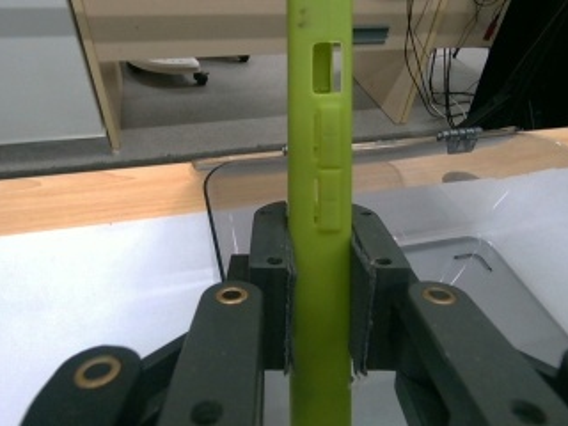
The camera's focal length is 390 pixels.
How far from the camera would you say the green phone case at (x=320, y=178) is? Answer in mm. Roughly is fine.
89 mm
So is the point at (x=393, y=128) further from the camera than 900 mm, would you say? (Y/N)
Y
Given the point at (x=162, y=110) and the point at (x=61, y=261), return the one closer to the camera.
the point at (x=61, y=261)
Estimate the real-world distance between the point at (x=393, y=128) and the green phone case at (x=320, y=178). Answer in mm. Roughly is fine.
1725 mm
What's the depth to the point at (x=316, y=201)? Answer in mm. Roughly is fine.
90 mm
For the point at (x=382, y=73) and the point at (x=153, y=315), which is farther from the camera?
the point at (x=382, y=73)
Could you work out the distance between the point at (x=61, y=261) and the point at (x=382, y=73)? Answer in mm. Roughly is fine.
1717 mm
Could you estimate how far the point at (x=300, y=263) is from the camera? Answer in mm. Roughly is fine.
93 mm
